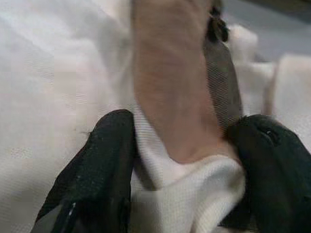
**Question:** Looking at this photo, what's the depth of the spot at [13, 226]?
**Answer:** 7.3 cm

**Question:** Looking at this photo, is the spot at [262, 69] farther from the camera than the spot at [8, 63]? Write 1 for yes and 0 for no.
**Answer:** 1

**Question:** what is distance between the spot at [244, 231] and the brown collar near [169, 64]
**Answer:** 5.7 cm

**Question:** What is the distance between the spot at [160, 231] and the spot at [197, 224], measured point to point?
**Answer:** 1.0 cm

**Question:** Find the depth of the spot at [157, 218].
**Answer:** 7.5 cm

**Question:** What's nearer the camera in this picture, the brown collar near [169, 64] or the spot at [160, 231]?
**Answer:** the spot at [160, 231]

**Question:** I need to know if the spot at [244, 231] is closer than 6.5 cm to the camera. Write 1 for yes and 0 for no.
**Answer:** 0

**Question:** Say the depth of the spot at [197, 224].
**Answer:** 7.6 cm

